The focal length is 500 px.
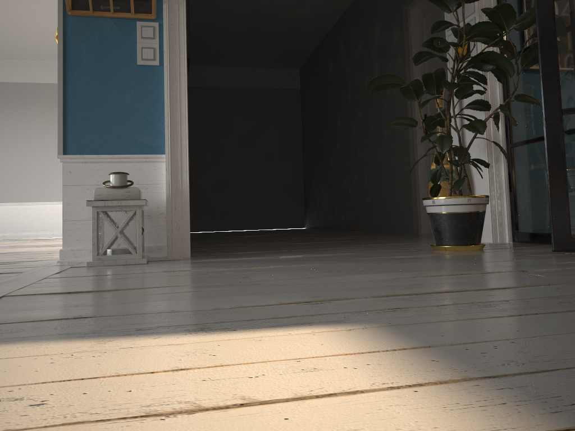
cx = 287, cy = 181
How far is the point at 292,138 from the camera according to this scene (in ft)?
30.4

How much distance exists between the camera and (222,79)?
29.8 feet

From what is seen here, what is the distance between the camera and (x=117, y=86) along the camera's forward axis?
113 inches

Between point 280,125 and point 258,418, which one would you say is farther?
point 280,125

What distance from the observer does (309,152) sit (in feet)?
28.9

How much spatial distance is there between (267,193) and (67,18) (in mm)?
6428

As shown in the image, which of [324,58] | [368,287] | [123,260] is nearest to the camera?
[368,287]

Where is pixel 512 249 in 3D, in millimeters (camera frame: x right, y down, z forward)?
(1222, 368, 2692)

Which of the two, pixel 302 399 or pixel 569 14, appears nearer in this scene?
pixel 302 399

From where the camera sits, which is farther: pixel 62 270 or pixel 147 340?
pixel 62 270

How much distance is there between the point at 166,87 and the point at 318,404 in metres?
2.55

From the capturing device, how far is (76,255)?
2.74 m

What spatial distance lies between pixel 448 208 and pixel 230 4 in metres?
4.79

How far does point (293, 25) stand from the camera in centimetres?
724

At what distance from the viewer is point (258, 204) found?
9.04 meters

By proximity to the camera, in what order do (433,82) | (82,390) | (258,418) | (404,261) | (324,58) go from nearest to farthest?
1. (258,418)
2. (82,390)
3. (404,261)
4. (433,82)
5. (324,58)

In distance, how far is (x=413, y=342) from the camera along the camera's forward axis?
808 mm

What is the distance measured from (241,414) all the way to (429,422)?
0.20m

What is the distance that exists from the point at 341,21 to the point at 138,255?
5.38 meters

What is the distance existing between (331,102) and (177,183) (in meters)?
4.94

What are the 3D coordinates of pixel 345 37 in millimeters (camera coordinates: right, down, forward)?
(789, -1978, 6808)

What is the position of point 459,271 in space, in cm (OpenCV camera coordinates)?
(60, 31, 174)

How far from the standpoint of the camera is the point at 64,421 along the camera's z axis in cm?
53
